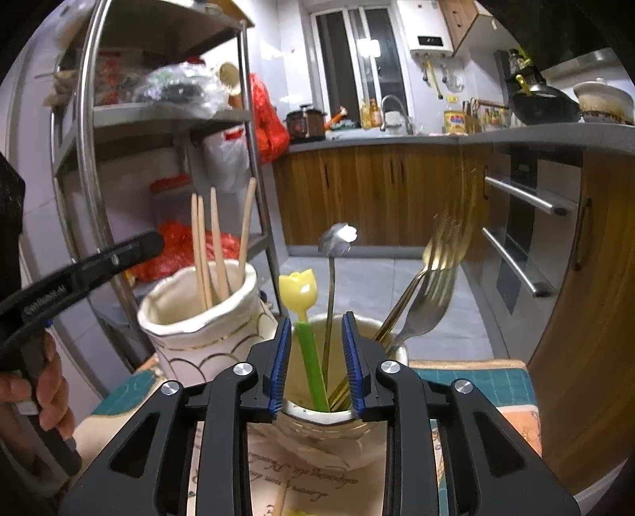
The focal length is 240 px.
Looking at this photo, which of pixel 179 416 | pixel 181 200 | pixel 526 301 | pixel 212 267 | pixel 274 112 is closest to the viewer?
pixel 179 416

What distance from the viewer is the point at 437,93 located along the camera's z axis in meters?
1.396

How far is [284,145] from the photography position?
4.340ft

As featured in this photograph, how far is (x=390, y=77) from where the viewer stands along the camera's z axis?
1566 millimetres

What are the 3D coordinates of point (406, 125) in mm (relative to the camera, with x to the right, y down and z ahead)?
(659, -1015, 1529)

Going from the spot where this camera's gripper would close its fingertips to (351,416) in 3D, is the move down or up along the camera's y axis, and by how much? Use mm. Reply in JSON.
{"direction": "down", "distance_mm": 30}

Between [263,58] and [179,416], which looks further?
[263,58]

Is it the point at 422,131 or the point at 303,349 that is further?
the point at 422,131

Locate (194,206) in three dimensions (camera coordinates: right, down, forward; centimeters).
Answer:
(-9.1, -4.1, 16.1)

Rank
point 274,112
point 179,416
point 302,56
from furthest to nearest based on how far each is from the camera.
point 302,56 → point 274,112 → point 179,416

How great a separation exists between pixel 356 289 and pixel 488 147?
97.6 cm

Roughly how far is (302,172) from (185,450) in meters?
1.581

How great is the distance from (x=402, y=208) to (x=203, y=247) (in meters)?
1.412

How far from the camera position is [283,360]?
91 millimetres

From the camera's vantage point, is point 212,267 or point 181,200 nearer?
point 212,267

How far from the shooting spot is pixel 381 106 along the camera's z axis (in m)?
1.620

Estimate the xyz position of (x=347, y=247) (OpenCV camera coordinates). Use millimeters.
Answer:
(19, -10, 156)

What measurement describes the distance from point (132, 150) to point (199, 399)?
35.23 inches

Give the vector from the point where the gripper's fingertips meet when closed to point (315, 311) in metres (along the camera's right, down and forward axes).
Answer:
(-0.014, 0.202, 1.051)

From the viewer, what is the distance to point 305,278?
15.1 centimetres

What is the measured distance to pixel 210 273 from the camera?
167mm

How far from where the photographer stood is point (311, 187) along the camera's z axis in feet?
5.001

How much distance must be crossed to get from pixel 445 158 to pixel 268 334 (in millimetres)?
1447

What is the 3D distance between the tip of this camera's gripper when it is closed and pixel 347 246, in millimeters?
57

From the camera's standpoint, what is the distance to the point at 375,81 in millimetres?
1618

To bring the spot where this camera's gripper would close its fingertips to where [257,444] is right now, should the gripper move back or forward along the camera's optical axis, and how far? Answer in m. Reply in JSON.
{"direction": "forward", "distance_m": 0.027}

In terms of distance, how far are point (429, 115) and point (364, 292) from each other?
145.5 cm
